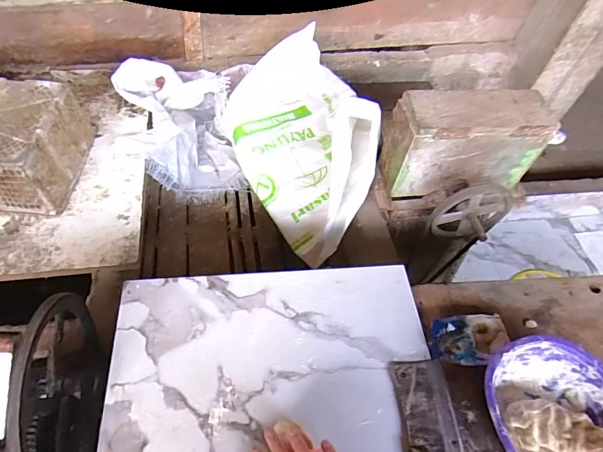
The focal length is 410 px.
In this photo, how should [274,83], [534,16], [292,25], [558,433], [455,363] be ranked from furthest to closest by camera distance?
[534,16] > [292,25] > [274,83] > [455,363] > [558,433]

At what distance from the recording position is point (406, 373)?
63.5 cm

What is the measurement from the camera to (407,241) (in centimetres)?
119.7

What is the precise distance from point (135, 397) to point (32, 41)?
129.3 cm

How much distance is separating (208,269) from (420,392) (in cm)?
71.2

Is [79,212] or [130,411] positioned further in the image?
[79,212]

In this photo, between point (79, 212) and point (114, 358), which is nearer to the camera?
point (114, 358)

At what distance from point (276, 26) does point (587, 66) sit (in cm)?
121.1

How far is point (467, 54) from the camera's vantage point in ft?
5.63

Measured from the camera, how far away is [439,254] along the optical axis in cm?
128.9

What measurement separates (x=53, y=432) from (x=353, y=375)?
443 mm

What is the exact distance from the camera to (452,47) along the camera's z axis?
167.8 cm

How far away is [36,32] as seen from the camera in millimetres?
1317

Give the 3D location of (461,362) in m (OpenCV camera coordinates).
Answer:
(0.252, 0.215, 0.651)

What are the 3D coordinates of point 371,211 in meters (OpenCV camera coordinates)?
(0.186, -0.038, 1.095)

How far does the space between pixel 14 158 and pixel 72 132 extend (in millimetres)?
220

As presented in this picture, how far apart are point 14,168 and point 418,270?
3.693 ft

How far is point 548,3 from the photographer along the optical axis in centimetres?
159.6

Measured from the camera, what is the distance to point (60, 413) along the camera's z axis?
0.59m

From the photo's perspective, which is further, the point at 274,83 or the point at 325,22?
the point at 325,22

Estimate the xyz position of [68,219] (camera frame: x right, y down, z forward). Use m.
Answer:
(-0.583, -0.015, 1.017)

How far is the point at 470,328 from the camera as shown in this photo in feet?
2.23

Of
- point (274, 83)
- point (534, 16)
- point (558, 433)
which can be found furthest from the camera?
point (534, 16)
